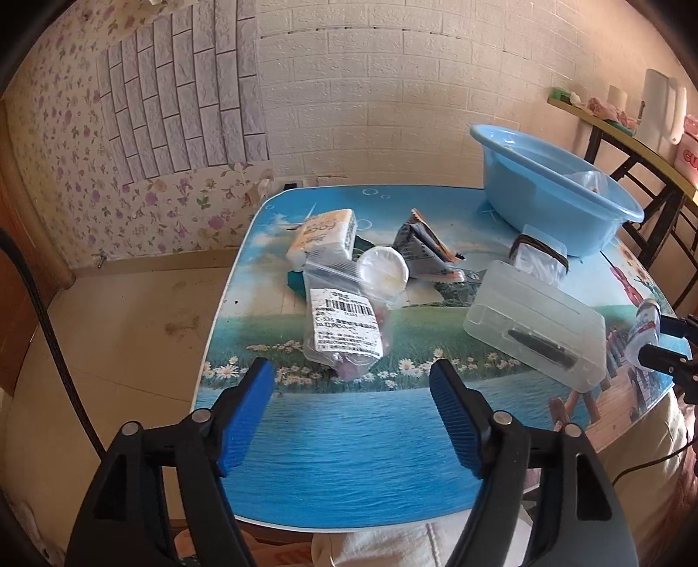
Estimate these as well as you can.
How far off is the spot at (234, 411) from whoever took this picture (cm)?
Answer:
About 7.3 cm.
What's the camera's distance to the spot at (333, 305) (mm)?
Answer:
About 151 mm.
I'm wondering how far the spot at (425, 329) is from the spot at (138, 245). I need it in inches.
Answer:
About 51.5 in.
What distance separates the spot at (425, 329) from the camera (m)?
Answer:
About 0.176 m.
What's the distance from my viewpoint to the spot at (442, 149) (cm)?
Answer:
About 69.7 cm.
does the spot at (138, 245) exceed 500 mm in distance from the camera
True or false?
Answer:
True.
